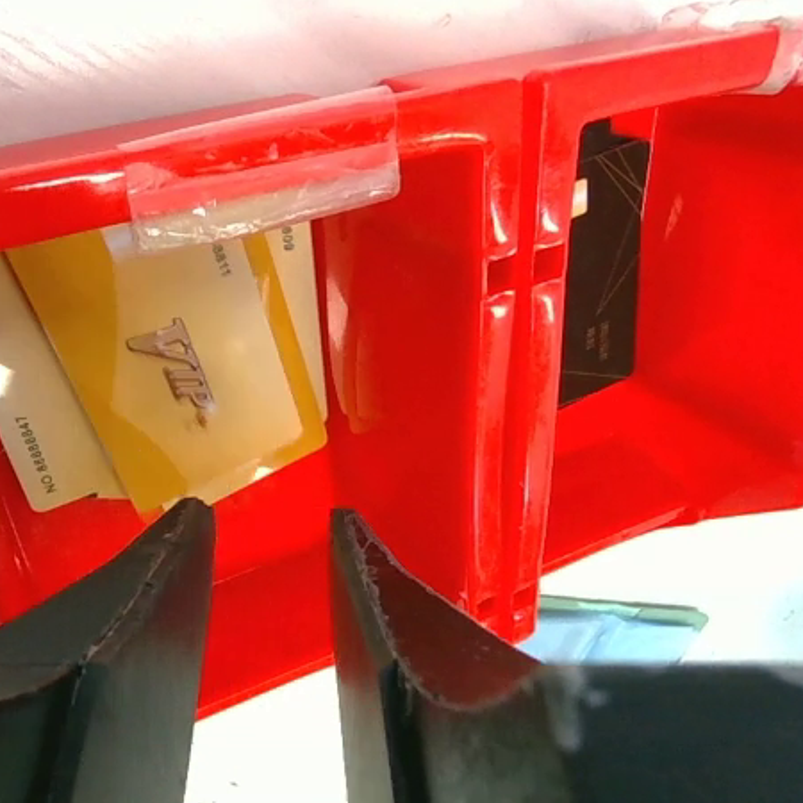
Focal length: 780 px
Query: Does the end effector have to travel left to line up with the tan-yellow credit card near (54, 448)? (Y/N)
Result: Y
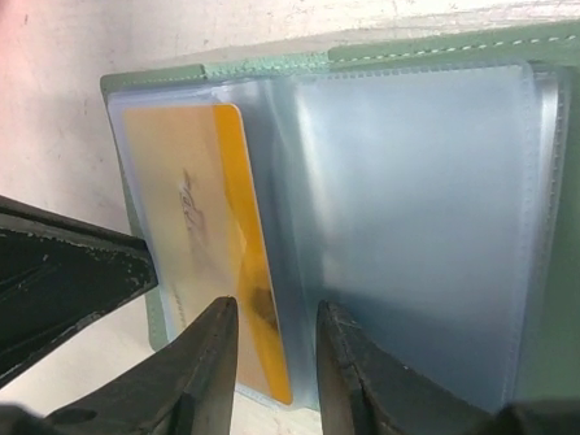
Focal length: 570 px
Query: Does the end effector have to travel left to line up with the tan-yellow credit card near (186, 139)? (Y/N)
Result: Y
